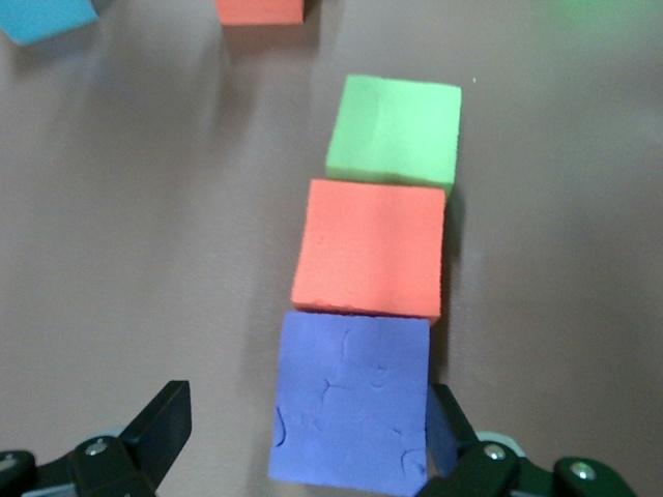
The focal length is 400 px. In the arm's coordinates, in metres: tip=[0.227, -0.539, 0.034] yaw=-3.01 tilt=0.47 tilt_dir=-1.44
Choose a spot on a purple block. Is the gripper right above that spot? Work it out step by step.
Purple block: pixel (352, 405)
Where the gripper would land: (309, 405)
Gap right in the picture: about 0.017 m
Gap up in the picture: about -0.001 m
Picture right, in the arm's axes = (cos(yaw), sin(yaw)) = (cos(-3.01), sin(-3.01)) = (-0.991, -0.131)
Picture up, in the arm's axes = (-sin(yaw), cos(yaw)) = (0.131, -0.991)
Move = gap right * picture right + gap up * picture up = 0.017 * (-0.991, -0.131) + (-0.001) * (0.131, -0.991) = (-0.017, -0.001) m
New position = tip + move = (0.227, -0.539) + (-0.017, -0.001) = (0.210, -0.540) m
Distance to move = sqrt((-0.017)^2 + (-0.001)^2) = 0.017 m
Lined up (within 0.02 m)? 0.017 < 0.02, so yes
